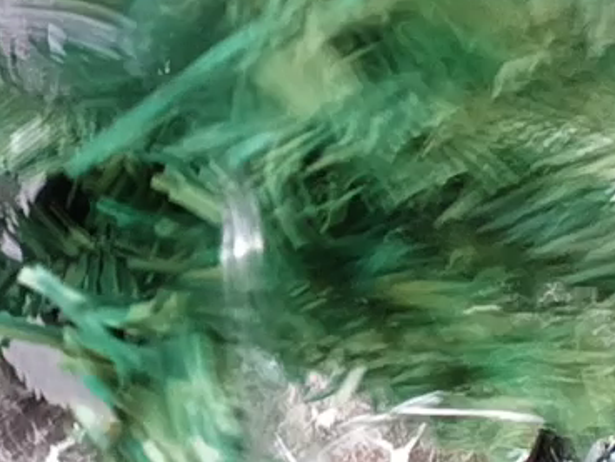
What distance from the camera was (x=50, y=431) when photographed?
207 millimetres

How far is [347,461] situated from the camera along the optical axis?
31.4 centimetres

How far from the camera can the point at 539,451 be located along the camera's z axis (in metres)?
0.470

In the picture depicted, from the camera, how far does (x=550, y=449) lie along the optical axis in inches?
18.93
